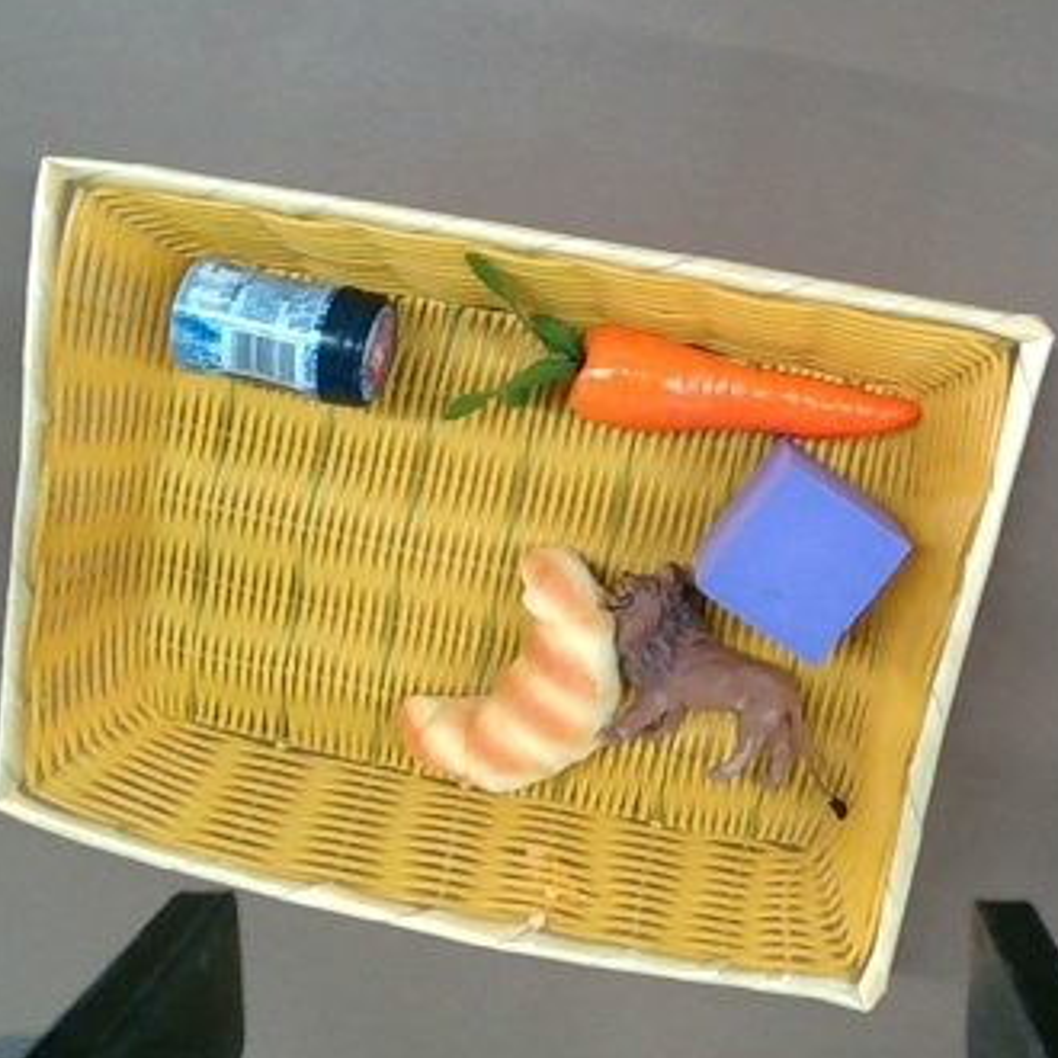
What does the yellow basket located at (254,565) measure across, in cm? 38.2 centimetres
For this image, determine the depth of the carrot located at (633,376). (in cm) 50.4 centimetres
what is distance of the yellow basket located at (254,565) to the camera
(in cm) 56.1 centimetres
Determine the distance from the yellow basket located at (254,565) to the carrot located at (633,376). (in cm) 20.1 centimetres
